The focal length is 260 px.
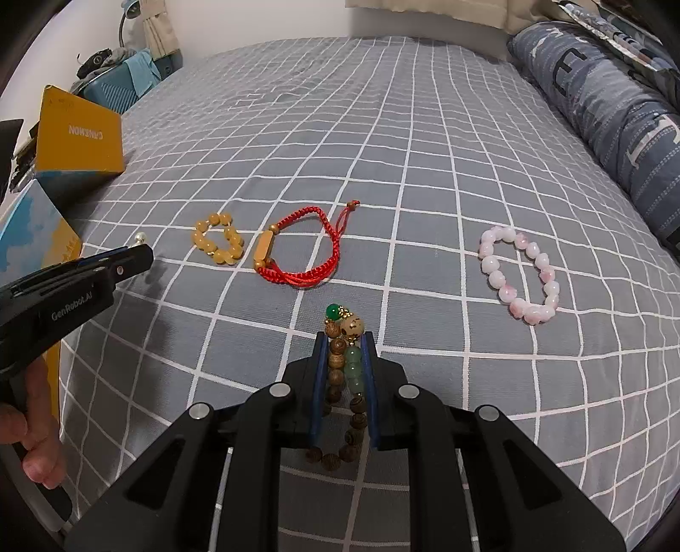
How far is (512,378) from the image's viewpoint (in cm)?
11.9

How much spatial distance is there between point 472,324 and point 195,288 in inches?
7.09

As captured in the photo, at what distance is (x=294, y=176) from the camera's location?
0.23 metres

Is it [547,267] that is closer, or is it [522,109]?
[547,267]

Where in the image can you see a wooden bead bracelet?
(342, 369)

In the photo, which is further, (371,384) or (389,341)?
(389,341)

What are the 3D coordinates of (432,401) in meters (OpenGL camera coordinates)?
(0.026, -0.037, -0.069)

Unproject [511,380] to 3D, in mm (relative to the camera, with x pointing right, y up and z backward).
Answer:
(94, -59, -119)

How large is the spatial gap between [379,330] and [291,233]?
0.10 meters

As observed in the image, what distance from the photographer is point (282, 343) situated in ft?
0.45

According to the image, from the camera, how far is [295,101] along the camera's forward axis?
0.38 meters

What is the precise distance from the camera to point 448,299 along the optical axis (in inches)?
5.90

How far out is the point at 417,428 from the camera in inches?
2.34

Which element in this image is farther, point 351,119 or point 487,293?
point 351,119

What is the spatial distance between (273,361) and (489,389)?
11.9 centimetres

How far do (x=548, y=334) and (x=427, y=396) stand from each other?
0.12m

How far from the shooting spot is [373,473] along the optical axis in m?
0.10

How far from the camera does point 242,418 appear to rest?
60 millimetres
